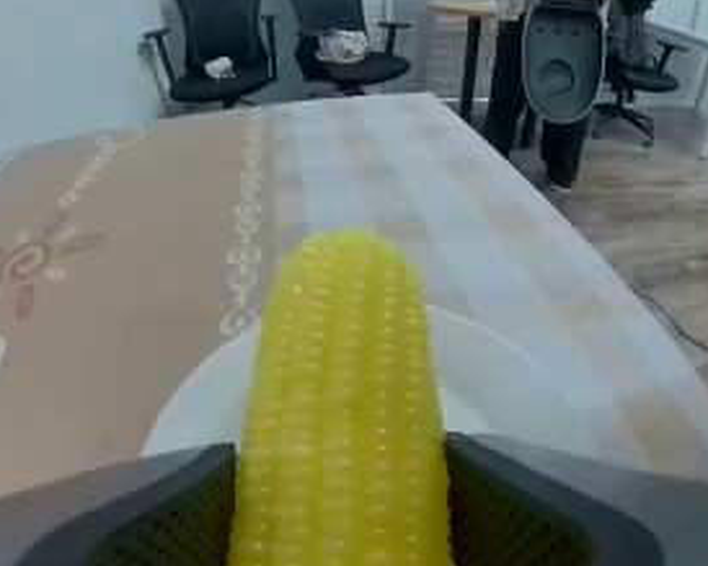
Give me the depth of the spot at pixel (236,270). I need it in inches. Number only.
8.0
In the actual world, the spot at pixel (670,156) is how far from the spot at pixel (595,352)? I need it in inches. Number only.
101.0
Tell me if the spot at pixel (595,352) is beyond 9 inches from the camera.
no
